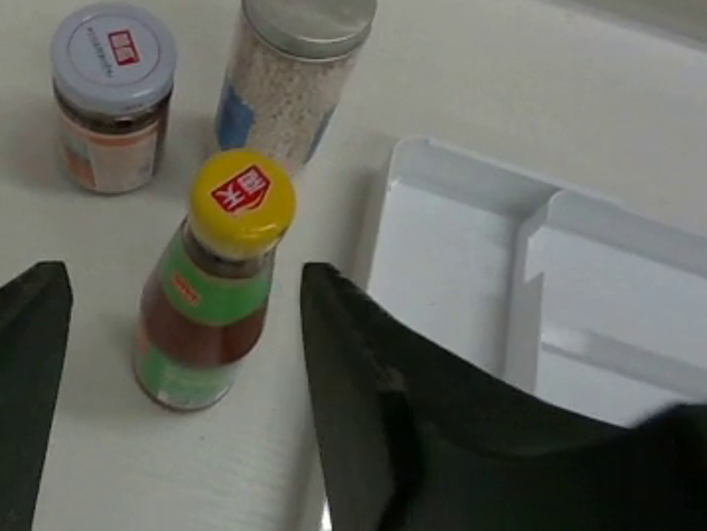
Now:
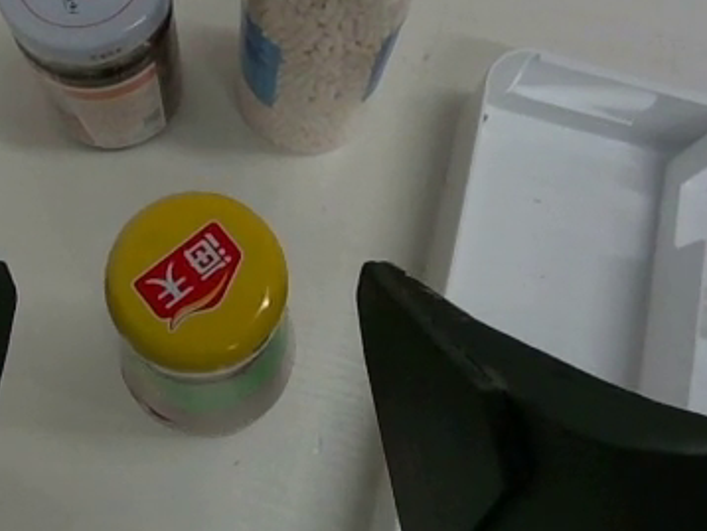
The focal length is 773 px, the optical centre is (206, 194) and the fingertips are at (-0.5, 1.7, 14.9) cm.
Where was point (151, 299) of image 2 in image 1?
[221, 202]
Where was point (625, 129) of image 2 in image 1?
[487, 201]
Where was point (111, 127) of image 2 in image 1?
[114, 172]
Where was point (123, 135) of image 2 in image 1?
[120, 181]
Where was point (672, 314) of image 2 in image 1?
[523, 335]
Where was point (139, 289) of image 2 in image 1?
[213, 196]
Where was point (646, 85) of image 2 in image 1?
[501, 165]
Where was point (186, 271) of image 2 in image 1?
[240, 188]
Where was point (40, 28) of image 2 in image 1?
[84, 84]
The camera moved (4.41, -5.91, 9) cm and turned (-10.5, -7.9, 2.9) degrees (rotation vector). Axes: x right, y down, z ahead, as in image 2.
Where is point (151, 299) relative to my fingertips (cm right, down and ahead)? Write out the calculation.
In image 1: (221, 202)
Lens distortion: small
Corrected for the turn = (221, 202) rotated by (10.5, 7.9, -2.9) degrees = (327, 54)
Disparity in y = 54 - 299 = -245 px
Pixels from centre = 54 - 194 = -140 px
Depth = (focal length × move down - pixels from centre × move ahead) / disparity = (773 × (-5.91) - (-140) × 9) / (-245) = (-4568.43 - (-1260)) / (-245) = -3308.43 / (-245) = 13.5 cm
Right of the camera = (x - centre x) × depth / focal length = (151 - 206) × 13.5 / 773 = -1.0 cm
Down from the camera = (y - centre y) × depth / focal length = (299 - 194) × 13.5 / 773 = 1.8 cm
From the fingertips = (right, down, depth) - fingertips = (-1.0, 1.8, 13.5) - (-0.5, 1.7, 14.9) = (-0.5, 0.1, -1.4) cm
Between the fingers? maybe
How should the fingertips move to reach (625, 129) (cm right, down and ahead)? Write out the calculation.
In image 1: (487, 201)
Lens distortion: small
Corrected for the turn = (487, 201) rotated by (10.5, 7.9, -2.9) degrees = (618, 35)
Disparity in y = 35 - 129 = -94 px
Pixels from centre = 35 - 194 = -159 px
Depth = (focal length × move down - pixels from centre × move ahead) / disparity = (773 × (-5.91) - (-159) × 9) / (-94) = (-4568.43 - (-1431)) / (-94) = -3137.43 / (-94) = 33.4 cm
Right of the camera ≈ 18.3 cm
Down from the camera ≈ -2.9 cm
From the fingertips = (right, down, depth) - fingertips = (18.3, -2.9, 33.4) - (-0.5, 1.7, 14.9) = (18.8, -4.6, 18.5) cm
Between the fingers? no
